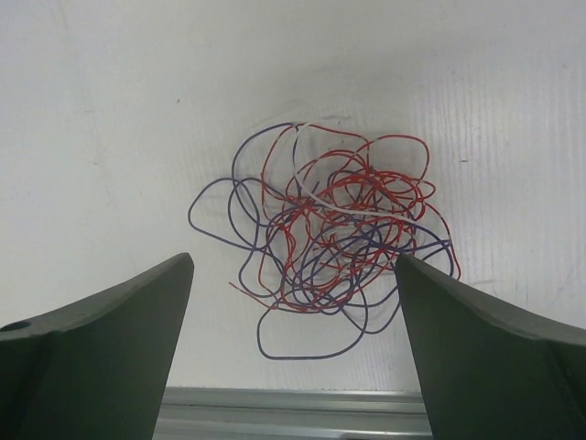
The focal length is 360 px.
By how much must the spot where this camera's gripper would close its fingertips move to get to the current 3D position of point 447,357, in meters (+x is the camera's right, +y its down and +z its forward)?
(0.045, 0.020, -0.049)

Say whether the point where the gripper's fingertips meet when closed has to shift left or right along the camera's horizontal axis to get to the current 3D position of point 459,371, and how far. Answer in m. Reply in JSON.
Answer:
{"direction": "right", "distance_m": 0.045}

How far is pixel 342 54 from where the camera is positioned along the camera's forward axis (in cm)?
23.9

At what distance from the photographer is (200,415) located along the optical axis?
1.155 ft

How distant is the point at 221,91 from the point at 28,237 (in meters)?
0.249

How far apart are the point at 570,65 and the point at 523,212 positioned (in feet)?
0.297

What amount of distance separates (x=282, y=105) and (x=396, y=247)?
13.0 cm

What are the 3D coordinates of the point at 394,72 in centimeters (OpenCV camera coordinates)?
(6.6, -10.0, 23.5)

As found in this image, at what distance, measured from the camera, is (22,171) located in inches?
12.99

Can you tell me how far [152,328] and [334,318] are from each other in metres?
0.198

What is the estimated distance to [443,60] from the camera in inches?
8.89

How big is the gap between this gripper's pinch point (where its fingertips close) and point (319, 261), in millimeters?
132

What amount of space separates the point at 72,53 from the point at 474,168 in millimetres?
322

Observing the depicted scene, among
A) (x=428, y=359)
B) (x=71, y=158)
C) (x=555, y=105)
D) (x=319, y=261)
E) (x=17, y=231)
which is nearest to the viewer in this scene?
(x=428, y=359)

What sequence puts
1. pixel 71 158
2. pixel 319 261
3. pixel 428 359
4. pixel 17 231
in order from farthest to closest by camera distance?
pixel 17 231 > pixel 71 158 > pixel 319 261 > pixel 428 359

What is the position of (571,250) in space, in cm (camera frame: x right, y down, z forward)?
(18.4, 1.7, 23.5)

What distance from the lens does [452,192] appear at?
24.4cm

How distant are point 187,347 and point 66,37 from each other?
0.930ft

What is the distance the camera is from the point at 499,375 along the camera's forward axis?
0.246 ft

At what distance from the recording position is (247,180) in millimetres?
277

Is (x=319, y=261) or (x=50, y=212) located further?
(x=50, y=212)

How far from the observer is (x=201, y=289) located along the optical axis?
1.026 ft

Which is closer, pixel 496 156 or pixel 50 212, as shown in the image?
pixel 496 156

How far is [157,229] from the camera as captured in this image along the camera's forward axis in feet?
1.013

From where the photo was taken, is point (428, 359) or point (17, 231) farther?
point (17, 231)

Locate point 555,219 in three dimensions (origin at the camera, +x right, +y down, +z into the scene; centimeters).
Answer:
(17.2, -0.3, 23.2)

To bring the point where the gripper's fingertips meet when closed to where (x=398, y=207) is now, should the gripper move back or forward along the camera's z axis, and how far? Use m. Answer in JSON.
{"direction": "forward", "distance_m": 0.103}
